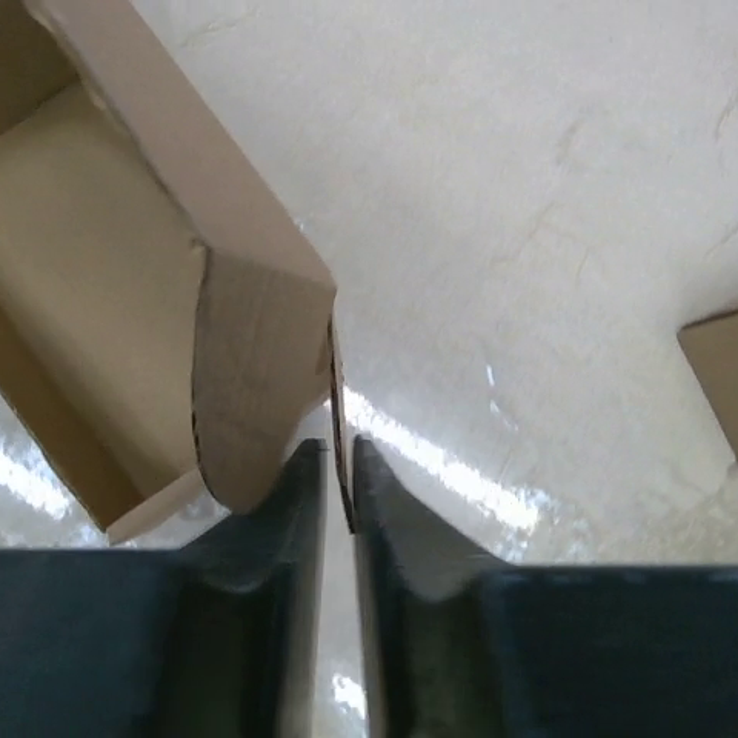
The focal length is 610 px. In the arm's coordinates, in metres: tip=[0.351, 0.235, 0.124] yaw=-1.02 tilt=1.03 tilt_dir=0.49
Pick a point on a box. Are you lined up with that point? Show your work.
Box: at (53, 180)
Spot straight below the gripper: (314, 459)
Offset right in the picture ≈ -0.114 m
Offset up in the picture ≈ 0.118 m
Picture right, in the arm's axes = (cos(yaw), sin(yaw)) = (cos(-1.02), sin(-1.02)) = (0.523, -0.852)
Picture up, in the arm's axes = (-sin(yaw), cos(yaw)) = (0.852, 0.523)
Move = offset right × picture right + offset up × picture up = -0.114 × (0.523, -0.852) + 0.118 × (0.852, 0.523) = (0.041, 0.159) m
Goal = tip + move = (0.351, 0.235) + (0.041, 0.159) = (0.392, 0.394) m
Distance to move = √(0.041² + 0.159²) = 0.164 m
Lined up (within 0.02 m)? 0.164 ≥ 0.02, so no
